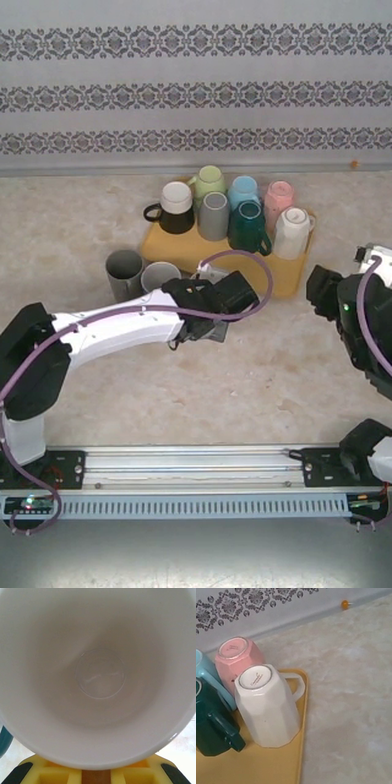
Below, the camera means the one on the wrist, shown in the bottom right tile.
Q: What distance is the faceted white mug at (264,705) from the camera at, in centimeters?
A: ~36.4 cm
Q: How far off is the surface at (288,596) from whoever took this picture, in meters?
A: ~0.629 m
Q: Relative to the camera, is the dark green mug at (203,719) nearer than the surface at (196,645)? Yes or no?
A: Yes
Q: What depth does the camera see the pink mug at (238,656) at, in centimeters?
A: ~41.4 cm
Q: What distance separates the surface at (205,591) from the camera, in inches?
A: ~22.5 in
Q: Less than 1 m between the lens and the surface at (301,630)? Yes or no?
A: Yes
